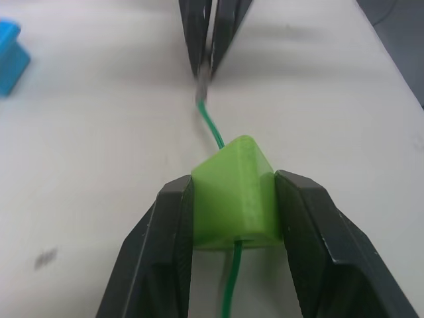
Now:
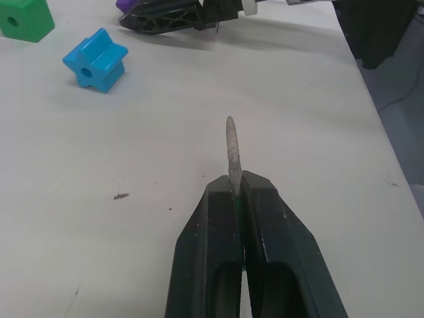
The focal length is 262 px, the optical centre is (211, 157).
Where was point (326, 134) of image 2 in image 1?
[320, 78]
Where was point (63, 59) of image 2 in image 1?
out of view
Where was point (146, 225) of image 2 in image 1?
[90, 264]
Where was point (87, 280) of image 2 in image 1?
out of view
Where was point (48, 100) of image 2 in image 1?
out of view
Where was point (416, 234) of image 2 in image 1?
out of view
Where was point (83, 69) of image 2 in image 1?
out of view
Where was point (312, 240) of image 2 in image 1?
on the gripper
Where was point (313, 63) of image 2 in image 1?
out of view
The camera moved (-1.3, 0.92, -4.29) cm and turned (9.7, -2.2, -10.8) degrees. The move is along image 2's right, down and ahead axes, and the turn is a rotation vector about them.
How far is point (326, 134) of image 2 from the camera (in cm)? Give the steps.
Same point in image 1: (320, 78)
Lens distortion: small
Without the rotation = (320, 78) rotated by (-9.7, 2.2, 10.8) degrees = (337, 145)
Disparity in x = 337 - 326 = 11 px
Pixels from centre = 337 - 211 = 126 px
Depth = (focal length * move right - pixels from centre * move ahead) / disparity = (262 * (-1.3) - 126 * (-4.29)) / 11 = (-340.6 - (-540.54)) / 11 = 199.94 / 11 = 18.2 cm
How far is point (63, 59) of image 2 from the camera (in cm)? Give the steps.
Same point in image 1: out of view, so can't triangulate
Depth by eye ≈ 16.3 cm
